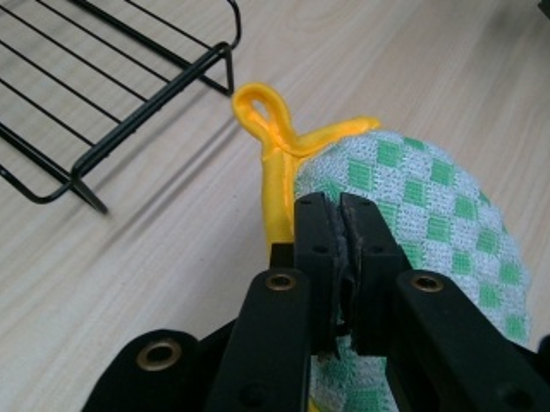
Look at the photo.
The distance from the camera to the spot at pixel x=232, y=184 comes out to 216 mm.
The distance from the camera to the spot at pixel x=200, y=174 comes out to 218 mm.
The distance from the camera to the checked cloth at x=425, y=191 comes out to 131 mm.
The distance from the camera to the spot at pixel x=327, y=198 comes out to 119 mm.
The distance from the camera to the spot at pixel x=358, y=110 comes out to 242 mm.
The distance from the camera to the spot at pixel x=440, y=256 comes out to 122 mm.
